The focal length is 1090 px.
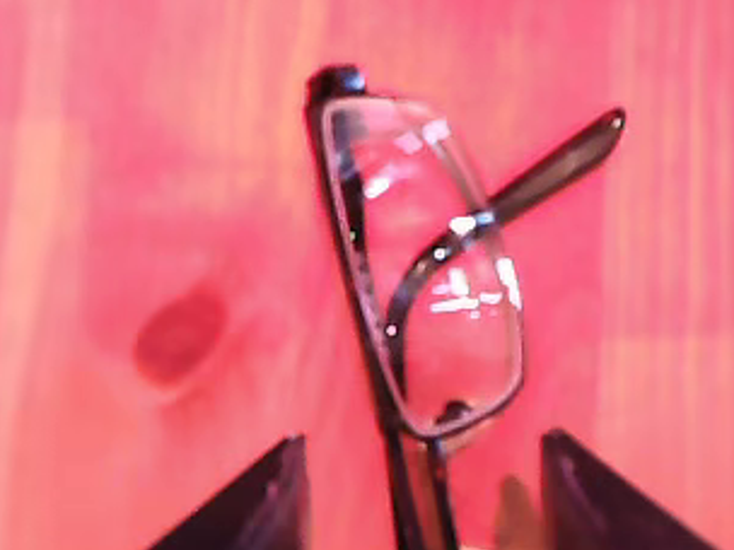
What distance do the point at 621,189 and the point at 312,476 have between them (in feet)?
0.22

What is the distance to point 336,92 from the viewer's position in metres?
0.17

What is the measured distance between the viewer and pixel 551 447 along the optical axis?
0.13 meters

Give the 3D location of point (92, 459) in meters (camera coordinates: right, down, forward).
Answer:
(-0.042, 0.028, 0.169)

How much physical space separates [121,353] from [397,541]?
5.1 cm

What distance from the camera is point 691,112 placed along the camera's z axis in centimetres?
17.4

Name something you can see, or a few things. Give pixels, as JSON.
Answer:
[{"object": "glasses", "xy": [426, 305]}]

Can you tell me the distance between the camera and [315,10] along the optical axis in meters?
0.18

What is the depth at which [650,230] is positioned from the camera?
0.564 feet

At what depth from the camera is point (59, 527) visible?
0.17 m

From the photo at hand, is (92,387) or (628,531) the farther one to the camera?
(92,387)

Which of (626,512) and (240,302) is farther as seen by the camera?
(240,302)

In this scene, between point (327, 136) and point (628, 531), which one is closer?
point (628, 531)

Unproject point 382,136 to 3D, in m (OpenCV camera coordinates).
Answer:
(0.003, -0.022, 0.174)

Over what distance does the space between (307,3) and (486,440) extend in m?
0.07

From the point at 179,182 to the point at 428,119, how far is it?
4.1 cm

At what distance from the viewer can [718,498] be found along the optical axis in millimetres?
168

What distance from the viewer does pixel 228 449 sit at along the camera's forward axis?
0.555 ft
